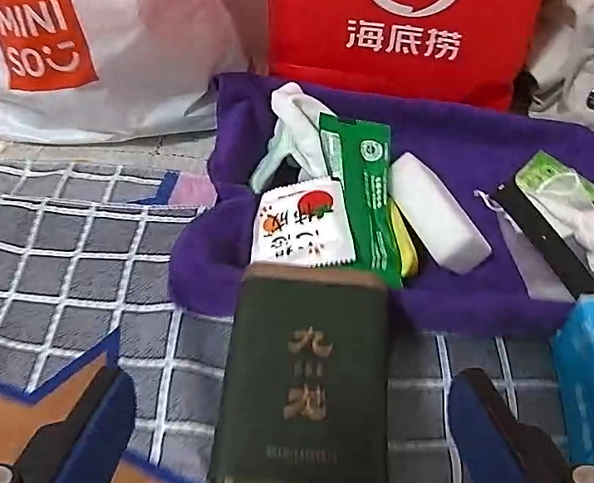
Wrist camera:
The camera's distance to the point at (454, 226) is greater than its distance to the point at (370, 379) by eight centimetres.
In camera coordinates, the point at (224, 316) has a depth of thirty-two centimetres.
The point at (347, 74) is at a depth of forty-three centimetres.
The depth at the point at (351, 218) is thirty-two centimetres.
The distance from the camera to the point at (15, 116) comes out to forty centimetres.
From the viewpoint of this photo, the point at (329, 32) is forty centimetres away.
